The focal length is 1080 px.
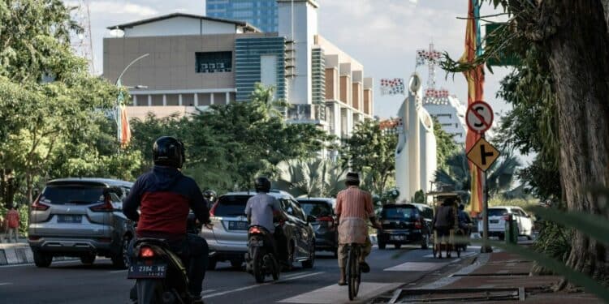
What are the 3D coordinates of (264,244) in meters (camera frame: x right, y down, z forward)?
(-0.62, 1.42, 16.69)

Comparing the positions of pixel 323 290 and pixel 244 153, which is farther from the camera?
pixel 244 153

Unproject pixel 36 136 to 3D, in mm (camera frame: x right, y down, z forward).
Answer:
(-9482, -547, 38438)

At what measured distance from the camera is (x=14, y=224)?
35.9 m

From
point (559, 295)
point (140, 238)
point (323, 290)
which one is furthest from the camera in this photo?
point (323, 290)

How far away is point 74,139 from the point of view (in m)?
36.9

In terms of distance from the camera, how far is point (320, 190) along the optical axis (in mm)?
57000

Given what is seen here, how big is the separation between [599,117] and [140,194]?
252 inches

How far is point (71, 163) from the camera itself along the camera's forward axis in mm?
42219

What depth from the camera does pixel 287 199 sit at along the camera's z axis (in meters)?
21.0

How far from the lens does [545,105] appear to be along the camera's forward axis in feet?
49.5

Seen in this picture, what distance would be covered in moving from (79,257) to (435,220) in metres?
9.41

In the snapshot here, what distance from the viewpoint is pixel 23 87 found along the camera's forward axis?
1200 inches

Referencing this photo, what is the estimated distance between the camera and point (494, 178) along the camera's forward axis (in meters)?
57.2

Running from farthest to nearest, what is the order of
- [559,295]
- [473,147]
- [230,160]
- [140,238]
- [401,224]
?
[230,160], [401,224], [473,147], [559,295], [140,238]

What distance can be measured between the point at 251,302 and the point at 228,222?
22.9ft

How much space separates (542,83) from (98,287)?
688cm

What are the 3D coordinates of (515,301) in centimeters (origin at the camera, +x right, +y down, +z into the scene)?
(230, 163, 1185)

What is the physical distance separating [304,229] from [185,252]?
13615 millimetres

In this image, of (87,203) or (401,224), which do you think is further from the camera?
(401,224)

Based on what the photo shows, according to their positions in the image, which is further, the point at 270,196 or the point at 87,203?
the point at 87,203

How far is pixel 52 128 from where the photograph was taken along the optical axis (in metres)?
34.7

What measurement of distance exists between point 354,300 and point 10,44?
19.6 meters
